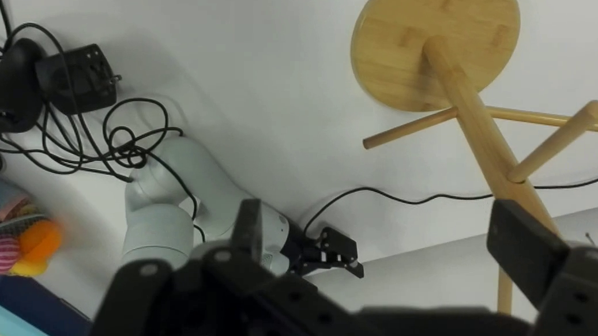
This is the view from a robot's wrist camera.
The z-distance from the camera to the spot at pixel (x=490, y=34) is 428 mm.
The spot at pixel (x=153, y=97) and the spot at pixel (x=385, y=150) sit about 292 mm from each other.
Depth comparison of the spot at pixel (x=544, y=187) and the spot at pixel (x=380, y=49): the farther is the spot at pixel (x=544, y=187).
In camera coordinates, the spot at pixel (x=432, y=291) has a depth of 642 mm.
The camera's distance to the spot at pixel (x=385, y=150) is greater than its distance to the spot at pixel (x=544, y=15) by 117 mm.
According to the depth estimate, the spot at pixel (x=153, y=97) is 489 mm from the camera.
